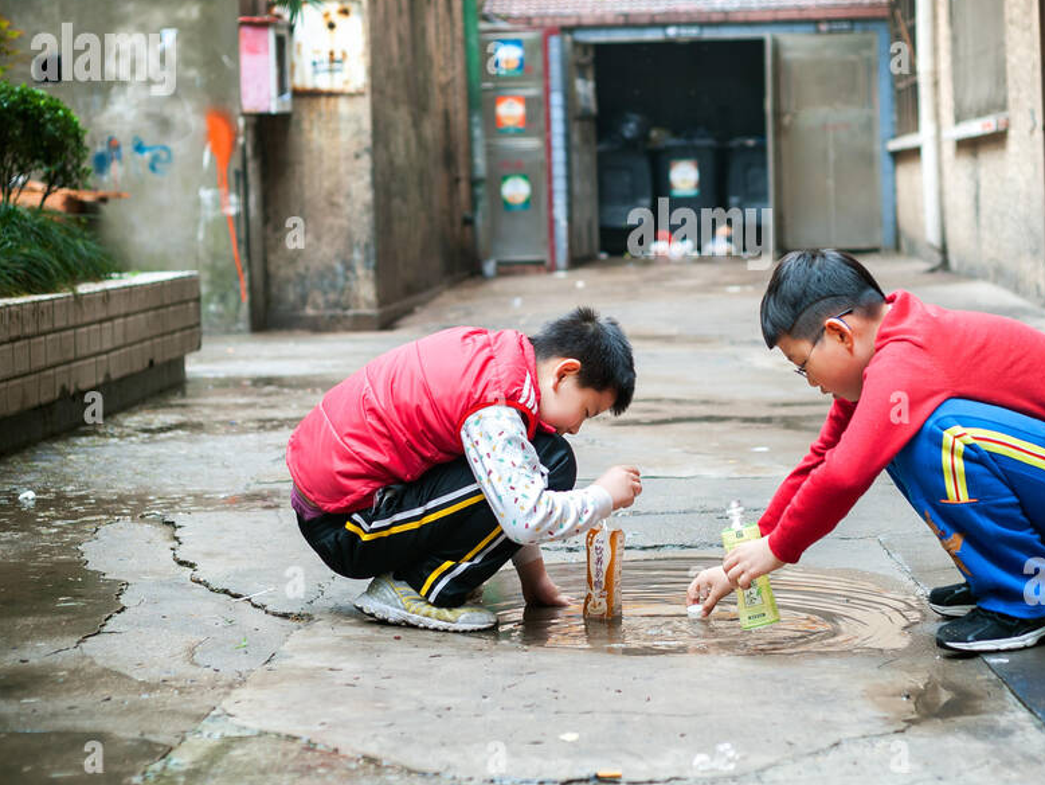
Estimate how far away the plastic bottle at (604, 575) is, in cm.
358.4
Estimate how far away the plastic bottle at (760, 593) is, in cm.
340.2
